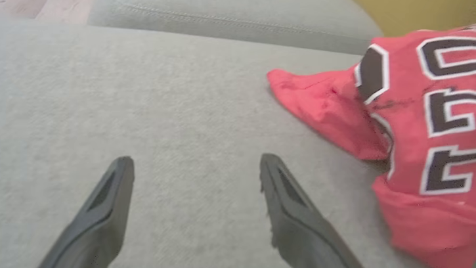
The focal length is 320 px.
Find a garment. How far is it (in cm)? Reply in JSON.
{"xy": [463, 144], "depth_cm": 14.5}
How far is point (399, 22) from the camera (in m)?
0.63
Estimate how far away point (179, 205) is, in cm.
17.6
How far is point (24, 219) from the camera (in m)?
0.16
